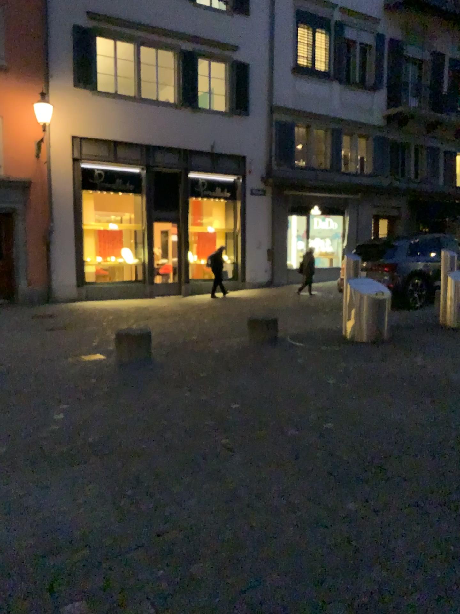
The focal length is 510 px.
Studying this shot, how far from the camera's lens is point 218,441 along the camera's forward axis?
3.76 metres

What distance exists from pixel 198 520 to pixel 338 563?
728 millimetres

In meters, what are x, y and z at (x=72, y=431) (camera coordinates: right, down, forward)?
(-1.23, 1.03, 4.03)

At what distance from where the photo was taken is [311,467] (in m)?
3.21

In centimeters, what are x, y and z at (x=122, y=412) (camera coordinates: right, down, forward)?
(-94, 99, 454)

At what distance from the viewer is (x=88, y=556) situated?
7.51 ft

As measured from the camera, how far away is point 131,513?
2.68 m

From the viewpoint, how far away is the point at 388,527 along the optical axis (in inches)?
97.2

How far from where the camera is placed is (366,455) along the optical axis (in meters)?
3.37

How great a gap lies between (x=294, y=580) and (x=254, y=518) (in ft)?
1.74

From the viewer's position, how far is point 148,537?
244 centimetres

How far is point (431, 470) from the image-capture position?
3119 millimetres

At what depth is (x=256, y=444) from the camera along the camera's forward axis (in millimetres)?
3684

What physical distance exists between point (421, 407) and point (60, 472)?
2.90m

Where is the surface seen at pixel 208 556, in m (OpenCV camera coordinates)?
(-0.09, 1.13, 2.27)
